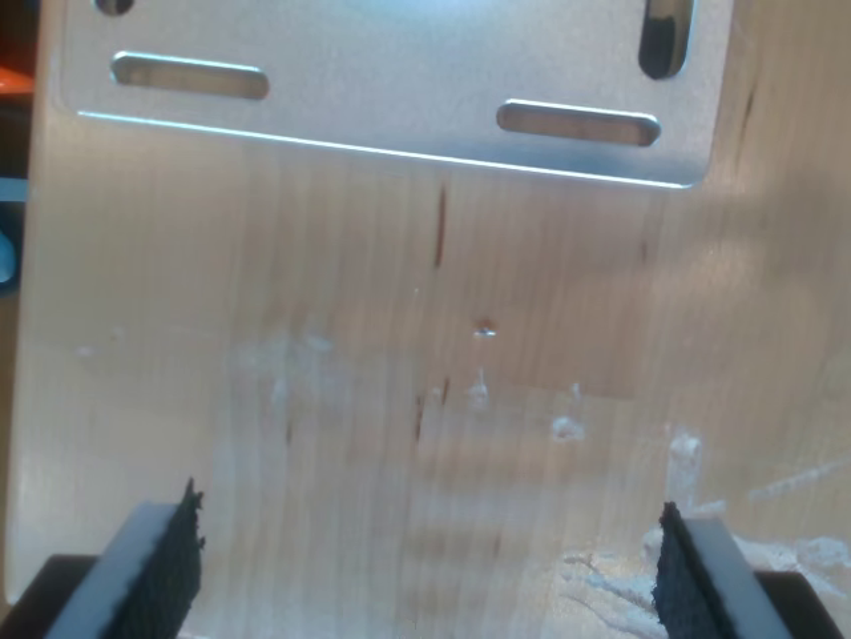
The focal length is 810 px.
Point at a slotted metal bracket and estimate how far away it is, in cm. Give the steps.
Pixel: (386, 80)
Endpoints: (59, 94), (720, 94)
Size in pixels = 720 − 59 = 661 px
Physical size ≈ 12.9 cm
Depth = focal length × physical size ÷ size in pixels = 810 × 12.9 ÷ 661 = 15.8 cm
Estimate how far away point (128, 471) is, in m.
0.176
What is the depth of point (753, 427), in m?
0.169
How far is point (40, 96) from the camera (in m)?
0.165
